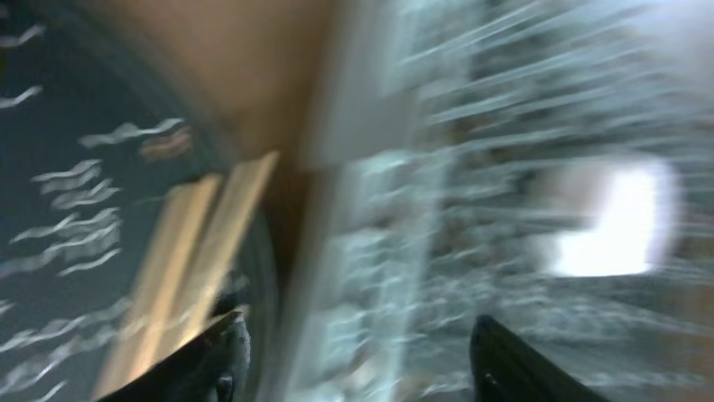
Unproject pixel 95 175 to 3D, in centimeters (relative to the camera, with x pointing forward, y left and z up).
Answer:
(17.9, 12.9, 1.2)

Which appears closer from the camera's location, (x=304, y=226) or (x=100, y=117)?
(x=100, y=117)

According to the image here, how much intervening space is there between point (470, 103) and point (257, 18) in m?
0.181

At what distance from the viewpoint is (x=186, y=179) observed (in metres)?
0.202

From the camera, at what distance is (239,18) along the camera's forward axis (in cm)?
22.4

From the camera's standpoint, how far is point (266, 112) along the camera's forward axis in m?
0.234

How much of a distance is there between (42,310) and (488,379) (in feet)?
0.647

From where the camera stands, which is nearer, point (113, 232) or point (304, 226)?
point (113, 232)

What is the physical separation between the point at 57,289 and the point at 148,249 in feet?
0.137

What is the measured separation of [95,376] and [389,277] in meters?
0.181

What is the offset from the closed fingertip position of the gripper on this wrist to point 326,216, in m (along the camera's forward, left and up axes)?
(0.108, 0.015, 0.026)

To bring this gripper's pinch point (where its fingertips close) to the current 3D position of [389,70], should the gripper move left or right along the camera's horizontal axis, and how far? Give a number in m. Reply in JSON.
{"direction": "right", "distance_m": 0.021}

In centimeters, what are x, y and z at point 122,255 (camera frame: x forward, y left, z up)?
(18.6, 12.0, -2.9)

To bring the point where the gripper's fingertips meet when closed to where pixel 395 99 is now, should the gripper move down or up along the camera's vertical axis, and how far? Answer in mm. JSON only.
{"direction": "up", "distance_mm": 90}

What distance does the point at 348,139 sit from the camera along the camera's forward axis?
20.9 centimetres

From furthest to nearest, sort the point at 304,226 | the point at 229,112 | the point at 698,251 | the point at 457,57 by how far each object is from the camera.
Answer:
the point at 698,251
the point at 457,57
the point at 304,226
the point at 229,112

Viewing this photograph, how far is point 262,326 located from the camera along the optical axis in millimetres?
224

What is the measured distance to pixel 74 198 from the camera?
174 mm

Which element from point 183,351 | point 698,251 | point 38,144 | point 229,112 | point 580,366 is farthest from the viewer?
point 698,251

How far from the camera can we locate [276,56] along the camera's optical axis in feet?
0.779

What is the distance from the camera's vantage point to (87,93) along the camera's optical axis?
0.176m

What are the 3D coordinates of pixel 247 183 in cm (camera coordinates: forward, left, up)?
(22.5, 6.6, 1.0)

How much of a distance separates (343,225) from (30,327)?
0.507 feet

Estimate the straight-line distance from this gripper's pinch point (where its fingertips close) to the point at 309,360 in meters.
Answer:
0.107

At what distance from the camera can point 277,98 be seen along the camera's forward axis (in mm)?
238

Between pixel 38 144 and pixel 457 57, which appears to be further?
pixel 457 57

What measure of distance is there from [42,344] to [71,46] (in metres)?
0.141
